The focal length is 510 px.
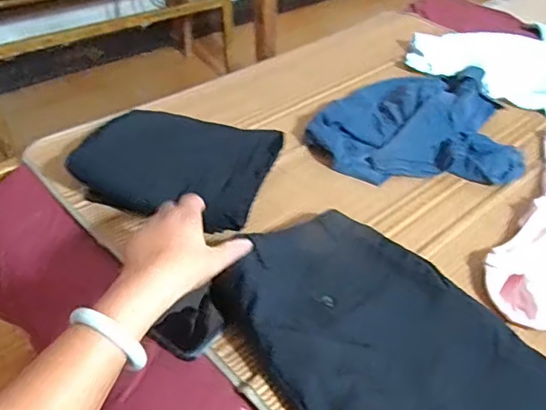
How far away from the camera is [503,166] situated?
0.802m

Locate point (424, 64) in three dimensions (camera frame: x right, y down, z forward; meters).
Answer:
(0.319, -0.295, 1.064)

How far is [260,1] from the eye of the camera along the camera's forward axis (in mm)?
1579

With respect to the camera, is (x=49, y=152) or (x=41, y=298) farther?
(x=49, y=152)

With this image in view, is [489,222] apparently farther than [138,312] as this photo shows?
Yes

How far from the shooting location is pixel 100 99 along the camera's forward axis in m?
2.031

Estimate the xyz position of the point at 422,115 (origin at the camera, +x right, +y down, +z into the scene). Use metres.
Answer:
(0.253, -0.152, 0.858)

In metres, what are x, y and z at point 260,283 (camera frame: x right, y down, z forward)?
(-0.014, 0.085, 0.554)

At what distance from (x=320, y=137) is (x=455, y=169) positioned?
22.1 cm

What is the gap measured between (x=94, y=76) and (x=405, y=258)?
169.2 centimetres

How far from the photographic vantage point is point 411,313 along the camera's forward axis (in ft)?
1.918

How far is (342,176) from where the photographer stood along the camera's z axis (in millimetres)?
808

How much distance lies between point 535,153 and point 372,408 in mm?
597

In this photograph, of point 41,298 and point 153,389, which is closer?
point 153,389

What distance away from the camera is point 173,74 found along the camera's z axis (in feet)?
6.943

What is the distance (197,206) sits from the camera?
1.798 feet

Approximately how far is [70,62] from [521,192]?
1658mm

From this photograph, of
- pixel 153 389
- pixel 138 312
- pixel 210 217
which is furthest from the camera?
pixel 210 217

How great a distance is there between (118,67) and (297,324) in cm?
173.3

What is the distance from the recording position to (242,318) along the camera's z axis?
545 millimetres

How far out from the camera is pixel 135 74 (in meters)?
2.046

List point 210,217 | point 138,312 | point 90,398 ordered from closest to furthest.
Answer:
point 90,398
point 138,312
point 210,217

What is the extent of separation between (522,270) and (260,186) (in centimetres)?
37.6
